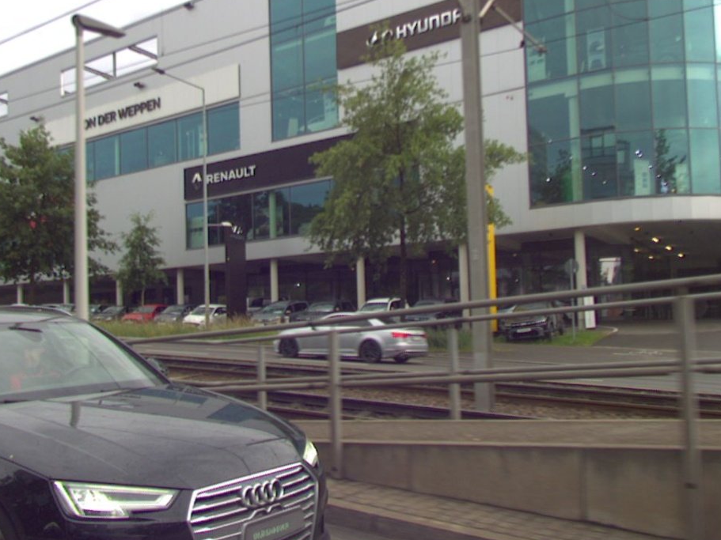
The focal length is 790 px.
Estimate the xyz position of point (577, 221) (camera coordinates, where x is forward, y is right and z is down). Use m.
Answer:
(36.38, 9.49, -2.07)

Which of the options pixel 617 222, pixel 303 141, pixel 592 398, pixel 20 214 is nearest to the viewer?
pixel 592 398

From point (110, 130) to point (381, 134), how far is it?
30.7m

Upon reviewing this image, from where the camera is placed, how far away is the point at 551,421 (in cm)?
975

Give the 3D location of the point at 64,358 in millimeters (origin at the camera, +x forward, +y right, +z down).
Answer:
(5286, -2055, 597)

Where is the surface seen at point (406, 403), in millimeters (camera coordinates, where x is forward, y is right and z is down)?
(12306, 687, 2000)

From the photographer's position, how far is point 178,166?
5007cm

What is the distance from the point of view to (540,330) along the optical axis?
3166 centimetres

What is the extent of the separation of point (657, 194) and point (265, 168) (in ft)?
69.5

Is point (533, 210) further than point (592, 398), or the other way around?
point (533, 210)

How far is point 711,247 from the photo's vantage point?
53.8 metres

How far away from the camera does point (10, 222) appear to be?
4027cm

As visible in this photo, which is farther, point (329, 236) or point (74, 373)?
point (329, 236)

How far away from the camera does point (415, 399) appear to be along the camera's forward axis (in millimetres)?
12849

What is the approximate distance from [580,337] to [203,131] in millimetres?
18509

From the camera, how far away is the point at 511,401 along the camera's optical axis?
12.2 meters

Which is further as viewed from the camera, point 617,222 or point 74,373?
point 617,222

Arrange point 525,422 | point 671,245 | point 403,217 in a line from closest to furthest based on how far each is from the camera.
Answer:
point 525,422
point 403,217
point 671,245

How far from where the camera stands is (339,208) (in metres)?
26.5

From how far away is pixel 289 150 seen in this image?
1780 inches

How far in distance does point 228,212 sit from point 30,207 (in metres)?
20.2

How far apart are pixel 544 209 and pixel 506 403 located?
2627 centimetres

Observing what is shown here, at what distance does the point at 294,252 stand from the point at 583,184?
16.1 m
